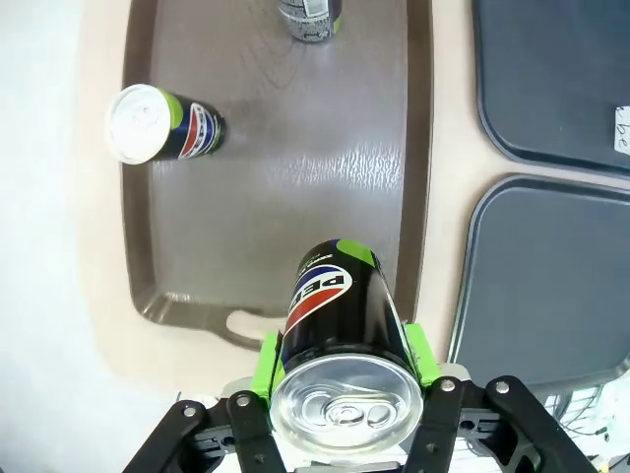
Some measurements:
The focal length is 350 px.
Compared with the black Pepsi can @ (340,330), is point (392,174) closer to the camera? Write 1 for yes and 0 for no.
0

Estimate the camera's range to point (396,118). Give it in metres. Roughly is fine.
It's about 0.30 m away.

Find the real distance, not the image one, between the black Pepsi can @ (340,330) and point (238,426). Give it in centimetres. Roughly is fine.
4 cm

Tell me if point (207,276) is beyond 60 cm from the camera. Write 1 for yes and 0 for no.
0

